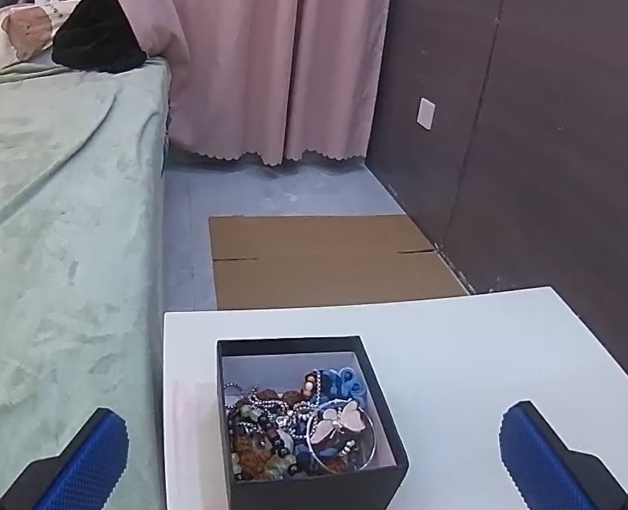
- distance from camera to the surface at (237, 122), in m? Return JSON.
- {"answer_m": 1.693}
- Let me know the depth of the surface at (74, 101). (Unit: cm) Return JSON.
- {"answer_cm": 99.8}
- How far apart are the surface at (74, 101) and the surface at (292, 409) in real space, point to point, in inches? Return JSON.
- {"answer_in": 39.7}
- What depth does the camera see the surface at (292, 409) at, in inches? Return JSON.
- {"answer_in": 12.4}
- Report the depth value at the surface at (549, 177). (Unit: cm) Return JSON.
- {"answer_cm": 96.2}
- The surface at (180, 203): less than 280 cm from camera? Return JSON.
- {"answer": true}
